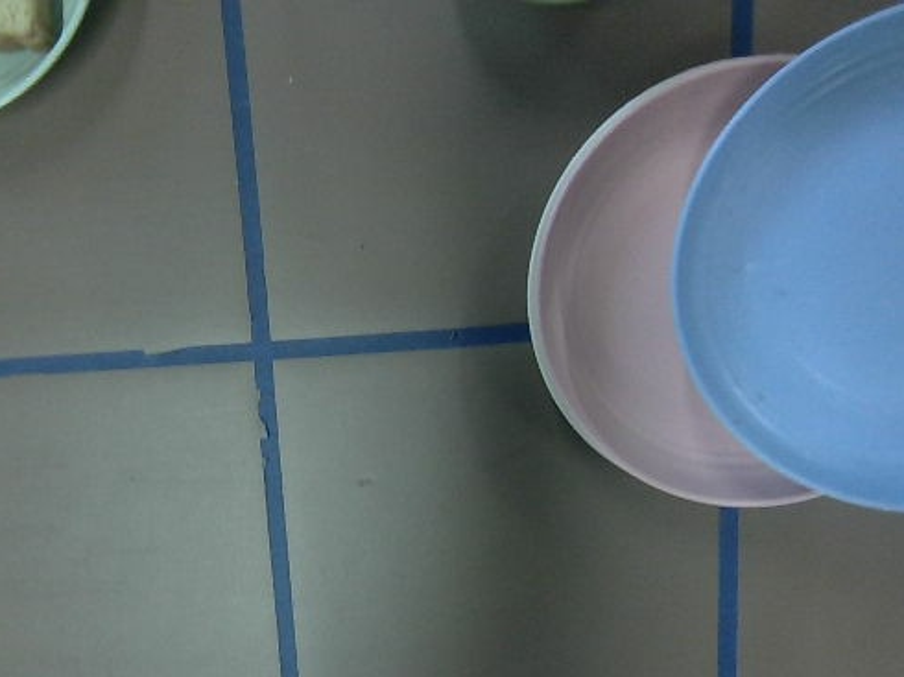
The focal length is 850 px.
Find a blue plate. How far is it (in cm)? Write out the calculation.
Location: (805, 266)
Opposite edges: (806, 52), (806, 486)
Size in the image = 486 − 52 = 434 px
True size ≈ 19.6 cm
Distance from the camera = focal length × true size / size in the image = 850 × 19.6 / 434 = 38.4 cm
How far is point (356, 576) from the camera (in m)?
0.477
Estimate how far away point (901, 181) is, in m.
0.395
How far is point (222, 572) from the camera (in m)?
0.483
